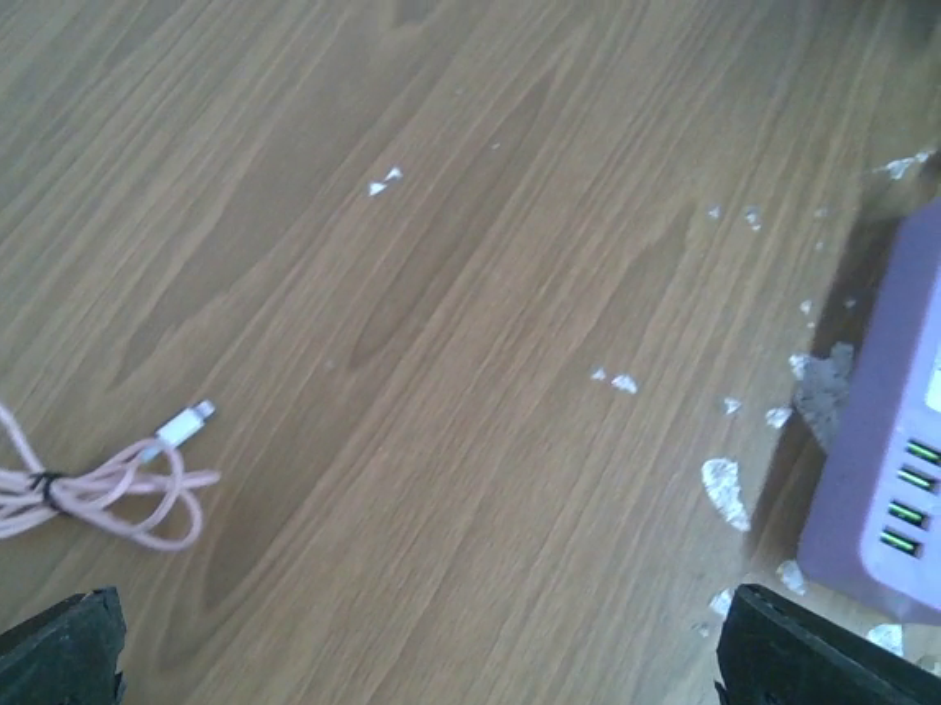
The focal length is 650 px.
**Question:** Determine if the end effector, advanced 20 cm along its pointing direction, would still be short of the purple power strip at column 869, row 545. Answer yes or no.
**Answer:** no

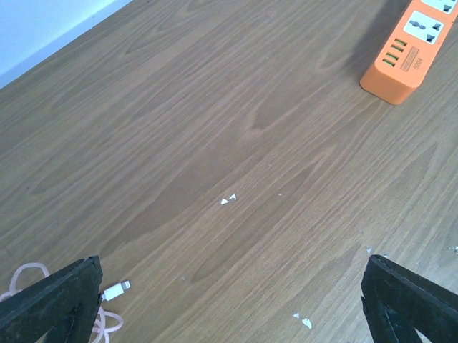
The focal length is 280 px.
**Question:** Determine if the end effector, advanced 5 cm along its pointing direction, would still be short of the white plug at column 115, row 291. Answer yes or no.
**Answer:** yes

